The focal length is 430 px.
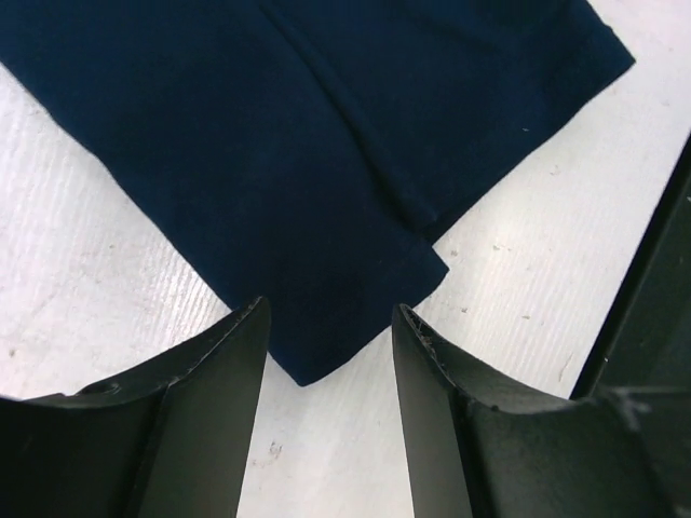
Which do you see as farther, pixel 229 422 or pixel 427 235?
pixel 427 235

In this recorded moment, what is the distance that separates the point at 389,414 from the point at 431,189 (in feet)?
0.373

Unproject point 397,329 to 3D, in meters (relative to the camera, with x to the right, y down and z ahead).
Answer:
(0.017, 0.020, 0.132)

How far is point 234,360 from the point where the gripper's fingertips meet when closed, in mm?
48

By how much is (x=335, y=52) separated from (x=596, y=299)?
0.584ft

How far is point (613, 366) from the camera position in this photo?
22.4cm

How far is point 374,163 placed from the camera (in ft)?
0.638

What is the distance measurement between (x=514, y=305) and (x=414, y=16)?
0.145m

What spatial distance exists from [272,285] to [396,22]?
0.429 ft

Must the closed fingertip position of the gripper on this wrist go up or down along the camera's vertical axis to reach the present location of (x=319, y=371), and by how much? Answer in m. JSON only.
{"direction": "down", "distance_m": 0.034}

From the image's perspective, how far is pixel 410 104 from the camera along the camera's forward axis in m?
0.194

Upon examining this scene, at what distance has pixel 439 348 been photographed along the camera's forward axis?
9.9cm

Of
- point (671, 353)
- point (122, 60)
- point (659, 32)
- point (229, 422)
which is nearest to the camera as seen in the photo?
point (229, 422)

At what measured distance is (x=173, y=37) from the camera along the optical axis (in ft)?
0.581

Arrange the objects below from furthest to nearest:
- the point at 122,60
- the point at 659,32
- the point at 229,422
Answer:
1. the point at 659,32
2. the point at 122,60
3. the point at 229,422

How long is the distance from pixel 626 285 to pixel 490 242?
0.264ft

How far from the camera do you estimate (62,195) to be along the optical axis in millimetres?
185

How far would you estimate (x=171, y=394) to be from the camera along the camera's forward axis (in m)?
0.071

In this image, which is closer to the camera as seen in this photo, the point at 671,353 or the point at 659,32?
the point at 659,32

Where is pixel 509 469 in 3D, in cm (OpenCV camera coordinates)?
(2.0, 2.5, 5.1)

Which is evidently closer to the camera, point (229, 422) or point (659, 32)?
point (229, 422)

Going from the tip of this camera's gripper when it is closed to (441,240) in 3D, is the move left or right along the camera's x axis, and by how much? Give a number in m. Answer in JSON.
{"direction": "right", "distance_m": 0.052}

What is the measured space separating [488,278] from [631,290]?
0.080m

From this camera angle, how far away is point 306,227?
0.194 meters

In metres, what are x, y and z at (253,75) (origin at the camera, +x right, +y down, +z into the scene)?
(-0.039, -0.081, 0.182)

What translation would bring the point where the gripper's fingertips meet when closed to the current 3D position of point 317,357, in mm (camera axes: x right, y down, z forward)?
(-7, 28, 53)

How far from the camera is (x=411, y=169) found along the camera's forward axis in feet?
0.648
